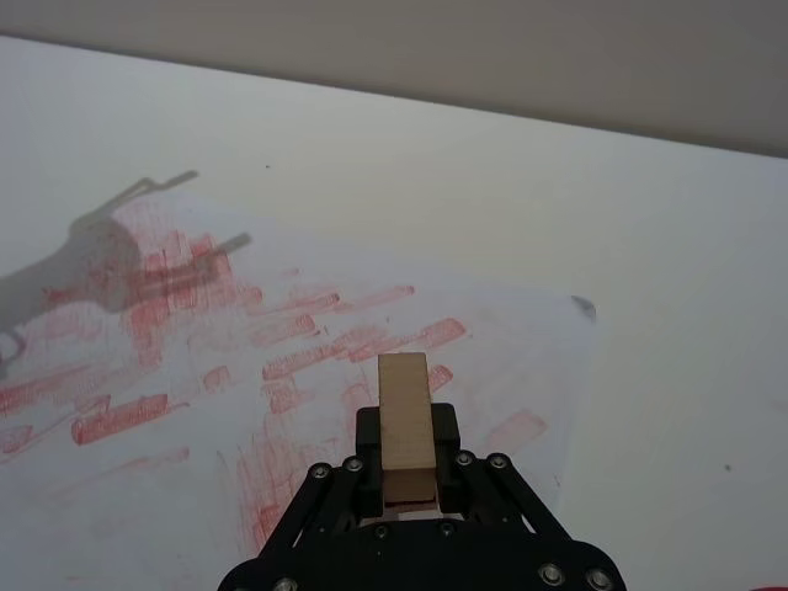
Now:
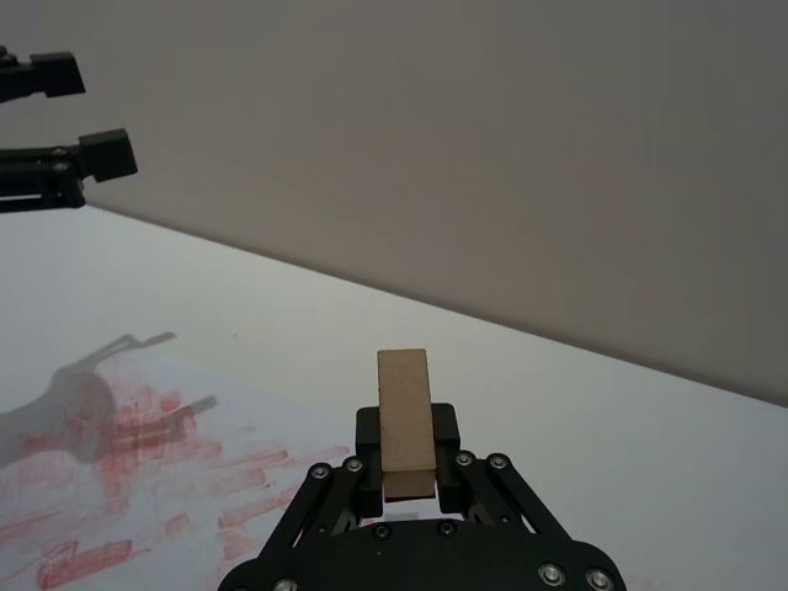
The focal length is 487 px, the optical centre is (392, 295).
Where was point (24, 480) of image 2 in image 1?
[50, 334]
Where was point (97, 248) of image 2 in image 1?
[109, 88]
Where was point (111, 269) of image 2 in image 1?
[126, 109]
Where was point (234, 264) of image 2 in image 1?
[263, 92]
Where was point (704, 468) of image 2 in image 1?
out of view
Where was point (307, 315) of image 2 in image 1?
[352, 142]
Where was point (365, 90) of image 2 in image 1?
out of view
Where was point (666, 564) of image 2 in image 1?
out of view
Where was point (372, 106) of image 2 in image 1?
out of view
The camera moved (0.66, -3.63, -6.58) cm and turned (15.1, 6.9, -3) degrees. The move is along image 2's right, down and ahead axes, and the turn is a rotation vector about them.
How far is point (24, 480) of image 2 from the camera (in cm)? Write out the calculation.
In image 1: (50, 334)
Lens distortion: small
Without the rotation = (50, 334) rotated by (-15.1, -6.9, 3) degrees = (-76, 457)
Disparity in x = -76 - 24 = -100 px
Pixels from centre = -76 - 392 = -468 px
Depth = (focal length * move right - pixels from centre * move ahead) / disparity = (487 * 0.66 - (-468) * (-6.58)) / (-100) = (321.42 - 3079.44) / (-100) = -2758.02 / (-100) = 27.6 cm
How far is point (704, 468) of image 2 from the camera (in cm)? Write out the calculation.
In image 1: out of view, so can't triangulate
Estimated depth ~ 31.5 cm
